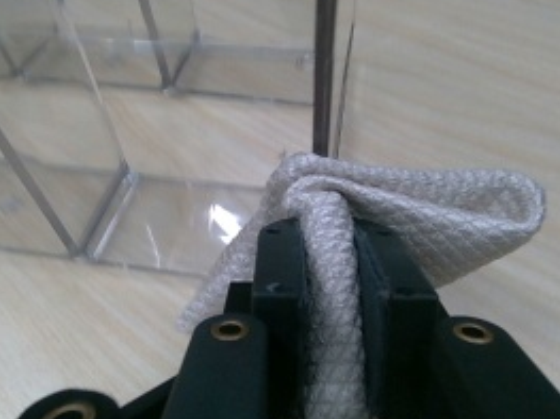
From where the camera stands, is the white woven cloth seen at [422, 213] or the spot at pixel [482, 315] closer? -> the white woven cloth seen at [422, 213]
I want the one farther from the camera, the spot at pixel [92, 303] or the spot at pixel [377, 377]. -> the spot at pixel [92, 303]
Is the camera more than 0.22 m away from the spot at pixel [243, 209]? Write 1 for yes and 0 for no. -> 0
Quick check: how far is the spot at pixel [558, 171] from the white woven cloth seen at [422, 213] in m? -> 0.113 m
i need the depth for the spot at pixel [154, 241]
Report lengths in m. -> 0.163 m
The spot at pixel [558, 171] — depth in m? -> 0.181 m
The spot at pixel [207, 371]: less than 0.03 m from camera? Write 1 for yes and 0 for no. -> 0
